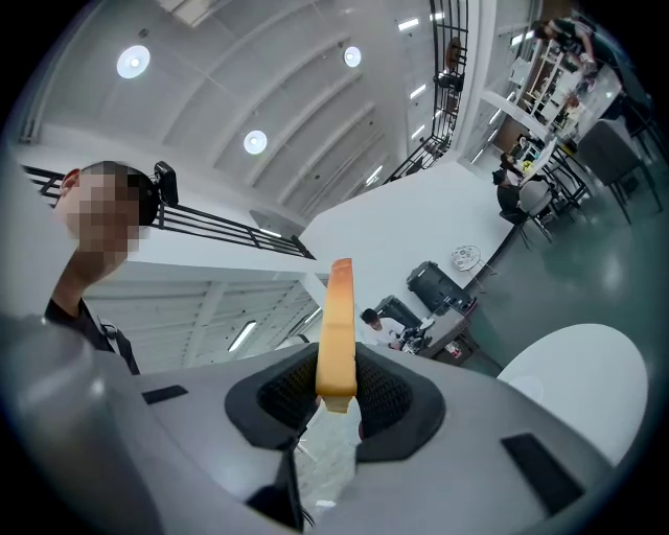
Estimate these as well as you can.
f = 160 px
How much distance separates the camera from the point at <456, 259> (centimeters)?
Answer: 245.0 cm
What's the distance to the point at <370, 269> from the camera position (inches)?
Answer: 127.9 in
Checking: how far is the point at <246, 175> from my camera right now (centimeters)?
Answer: 421.6 cm
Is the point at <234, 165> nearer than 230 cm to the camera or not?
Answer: No
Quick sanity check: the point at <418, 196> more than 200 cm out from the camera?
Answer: Yes
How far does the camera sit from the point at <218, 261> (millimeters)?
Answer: 1400 mm
